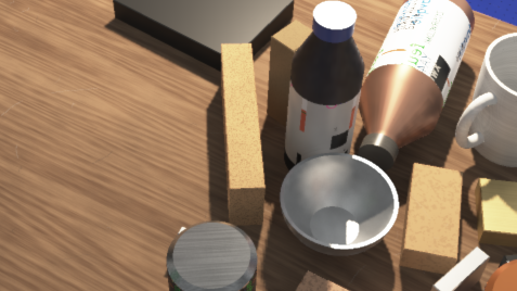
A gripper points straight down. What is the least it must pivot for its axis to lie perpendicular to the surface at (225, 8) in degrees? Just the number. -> 0
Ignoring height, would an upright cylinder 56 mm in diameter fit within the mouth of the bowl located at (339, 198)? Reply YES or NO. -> YES
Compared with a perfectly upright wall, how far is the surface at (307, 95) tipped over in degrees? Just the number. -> 0
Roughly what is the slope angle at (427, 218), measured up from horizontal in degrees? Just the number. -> 0
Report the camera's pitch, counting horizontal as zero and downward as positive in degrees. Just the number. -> 50
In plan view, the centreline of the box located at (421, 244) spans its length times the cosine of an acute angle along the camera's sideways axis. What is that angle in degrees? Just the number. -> 78
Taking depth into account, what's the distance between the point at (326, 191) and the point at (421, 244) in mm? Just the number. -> 90
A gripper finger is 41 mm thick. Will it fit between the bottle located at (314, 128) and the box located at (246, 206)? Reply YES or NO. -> NO
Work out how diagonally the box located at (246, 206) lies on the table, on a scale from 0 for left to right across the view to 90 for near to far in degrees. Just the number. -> 86
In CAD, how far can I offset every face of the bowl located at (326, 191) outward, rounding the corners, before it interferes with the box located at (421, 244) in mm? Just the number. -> 13
